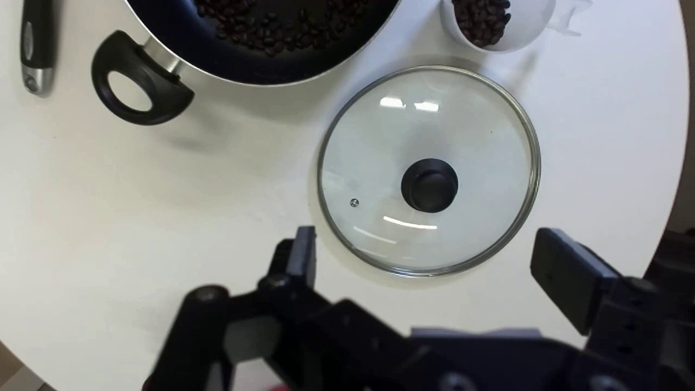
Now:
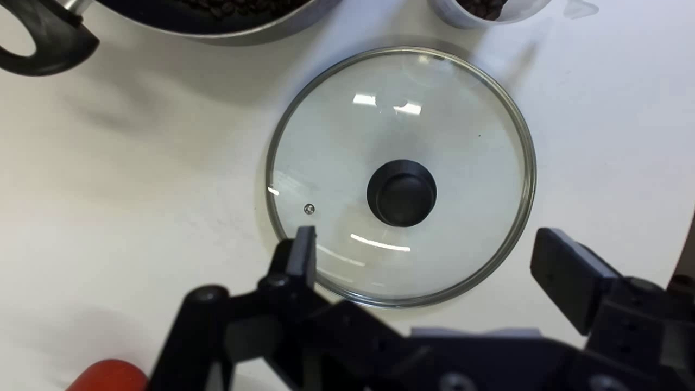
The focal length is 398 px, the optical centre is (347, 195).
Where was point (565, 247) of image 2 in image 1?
on the gripper
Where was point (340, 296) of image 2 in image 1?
[382, 270]
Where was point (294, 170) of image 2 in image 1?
[339, 171]
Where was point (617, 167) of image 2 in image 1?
[609, 149]
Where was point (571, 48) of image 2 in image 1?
[565, 54]
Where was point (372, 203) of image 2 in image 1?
[405, 195]
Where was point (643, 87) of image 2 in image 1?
[628, 81]
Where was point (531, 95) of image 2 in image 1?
[533, 95]
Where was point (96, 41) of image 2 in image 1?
[192, 93]
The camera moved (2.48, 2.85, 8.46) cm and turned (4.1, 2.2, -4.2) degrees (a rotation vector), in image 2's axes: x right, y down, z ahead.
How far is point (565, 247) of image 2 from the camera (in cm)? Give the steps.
In image 1: it moves with the camera, so can't triangulate
Estimated depth ≈ 14.0 cm
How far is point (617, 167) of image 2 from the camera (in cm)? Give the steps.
In image 1: (609, 149)
Lens distortion: small
Corrected for the turn = (609, 149) rotated by (-4.1, -2.2, 4.2) degrees = (588, 197)
Parallax in y = 197 - 167 = 30 px
Pixels from centre = 197 - 195 = 2 px
Depth = (focal length · move down - pixels from centre · move ahead) / parallax = (398 · 2.85 - 2 · 8.46) / 30 = (1134.3 - 16.92) / 30 = 1117.38 / 30 = 37.2 cm
